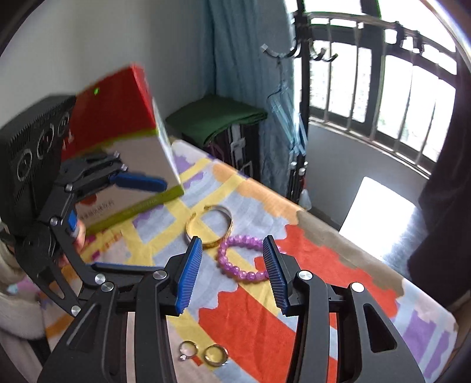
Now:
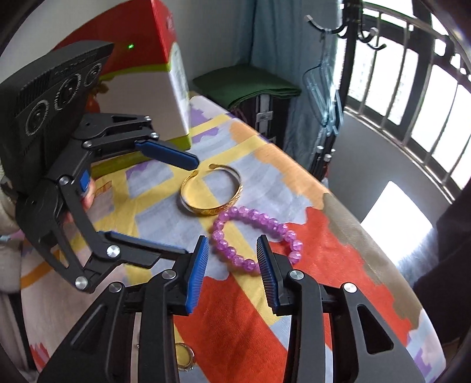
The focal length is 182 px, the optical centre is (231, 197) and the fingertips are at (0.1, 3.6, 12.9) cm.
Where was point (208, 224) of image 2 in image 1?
[213, 253]
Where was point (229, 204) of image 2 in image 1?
[226, 235]
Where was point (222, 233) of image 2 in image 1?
[226, 257]
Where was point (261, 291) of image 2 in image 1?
[265, 293]
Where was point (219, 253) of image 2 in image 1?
[227, 272]
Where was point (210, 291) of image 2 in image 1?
[228, 301]
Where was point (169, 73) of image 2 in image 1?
[158, 135]
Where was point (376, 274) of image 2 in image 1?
[351, 261]
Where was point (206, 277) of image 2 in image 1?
[222, 291]
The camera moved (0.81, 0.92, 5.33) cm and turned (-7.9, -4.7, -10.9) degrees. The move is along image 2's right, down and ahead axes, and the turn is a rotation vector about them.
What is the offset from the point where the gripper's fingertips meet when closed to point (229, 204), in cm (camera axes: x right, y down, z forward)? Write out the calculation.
In image 1: (226, 235)
Lens distortion: small
Corrected for the turn = (226, 235) rotated by (7.9, 4.7, 10.9) degrees = (236, 209)
Parallax in x = 236 - 229 = 7 px, too small to triangulate
Depth ≈ 16.9 cm
Right of the camera = (x - centre x) * depth / focal length = (229 - 231) * 16.9 / 182 = -0.2 cm
Down from the camera = (y - centre y) * depth / focal length = (204 - 197) * 16.9 / 182 = 0.6 cm
From the fingertips = (right, down, depth) - fingertips = (-0.2, 0.6, 16.9) - (0.1, 3.6, 12.9) = (-0.3, -3.0, 4.0) cm
Is that point where the fingertips would close? no
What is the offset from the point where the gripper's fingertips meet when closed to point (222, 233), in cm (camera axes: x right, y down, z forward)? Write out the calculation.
In image 1: (226, 257)
Lens distortion: small
Corrected for the turn = (226, 257) rotated by (7.9, 4.7, 10.9) degrees = (232, 230)
Parallax in x = 232 - 222 = 10 px
Pixels from centre = 232 - 231 = 1 px
Depth = (focal length * move right - pixels from centre * move ahead) / parallax = (182 * 0.81 - 1 * 5.33) / 10 = (147.42 - 5.33) / 10 = 142.09 / 10 = 14.2 cm
Right of the camera = (x - centre x) * depth / focal length = (222 - 231) * 14.2 / 182 = -0.7 cm
Down from the camera = (y - centre y) * depth / focal length = (233 - 197) * 14.2 / 182 = 2.8 cm
From the fingertips = (right, down, depth) - fingertips = (-0.7, 2.8, 14.2) - (0.1, 3.6, 12.9) = (-0.8, -0.8, 1.3) cm
Is that point where the fingertips would close? maybe
